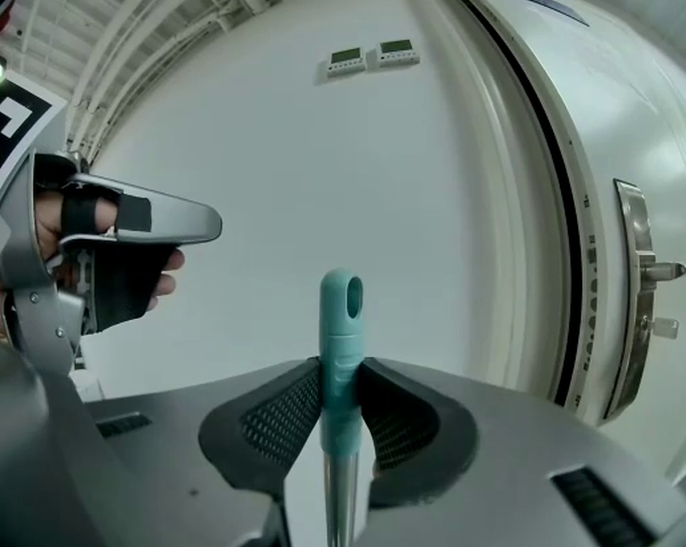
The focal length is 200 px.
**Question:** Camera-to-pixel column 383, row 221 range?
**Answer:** 29.3 centimetres

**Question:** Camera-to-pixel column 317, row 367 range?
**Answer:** 10.0 centimetres

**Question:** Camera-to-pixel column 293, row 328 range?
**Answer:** 32.9 centimetres

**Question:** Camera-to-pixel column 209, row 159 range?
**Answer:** 41.4 centimetres

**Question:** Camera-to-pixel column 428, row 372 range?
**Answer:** 8.3 centimetres

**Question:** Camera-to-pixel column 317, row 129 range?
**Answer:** 32.8 centimetres

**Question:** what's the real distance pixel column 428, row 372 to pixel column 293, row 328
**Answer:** 27.9 centimetres

